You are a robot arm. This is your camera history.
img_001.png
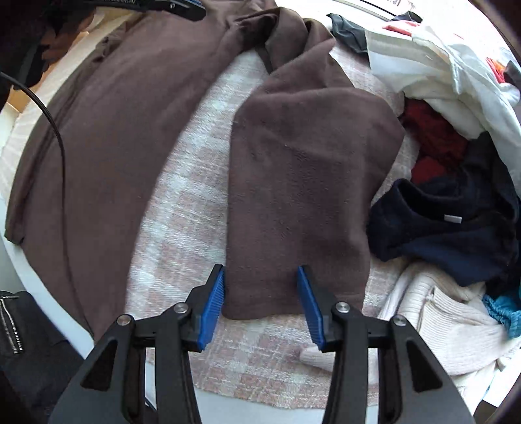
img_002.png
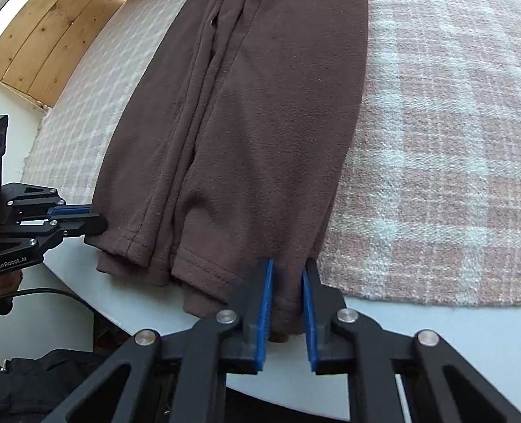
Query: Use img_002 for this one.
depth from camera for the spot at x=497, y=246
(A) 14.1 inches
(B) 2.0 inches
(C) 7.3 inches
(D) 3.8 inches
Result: (D)
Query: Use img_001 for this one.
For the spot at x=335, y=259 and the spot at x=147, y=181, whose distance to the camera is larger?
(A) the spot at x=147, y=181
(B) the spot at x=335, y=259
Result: (A)
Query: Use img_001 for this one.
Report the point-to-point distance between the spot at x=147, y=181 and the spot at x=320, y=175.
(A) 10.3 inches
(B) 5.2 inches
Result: (B)
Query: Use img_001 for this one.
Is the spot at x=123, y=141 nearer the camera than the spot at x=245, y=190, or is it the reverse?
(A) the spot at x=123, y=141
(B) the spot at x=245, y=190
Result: (B)
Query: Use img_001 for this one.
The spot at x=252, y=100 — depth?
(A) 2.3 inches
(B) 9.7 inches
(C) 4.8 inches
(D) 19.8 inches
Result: (C)
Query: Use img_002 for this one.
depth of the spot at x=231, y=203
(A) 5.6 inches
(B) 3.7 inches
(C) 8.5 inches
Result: (A)
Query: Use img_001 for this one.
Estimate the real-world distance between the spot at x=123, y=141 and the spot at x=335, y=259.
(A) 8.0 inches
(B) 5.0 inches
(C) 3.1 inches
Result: (A)
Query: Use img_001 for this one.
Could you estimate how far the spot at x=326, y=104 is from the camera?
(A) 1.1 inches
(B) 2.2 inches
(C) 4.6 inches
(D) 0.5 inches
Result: (C)
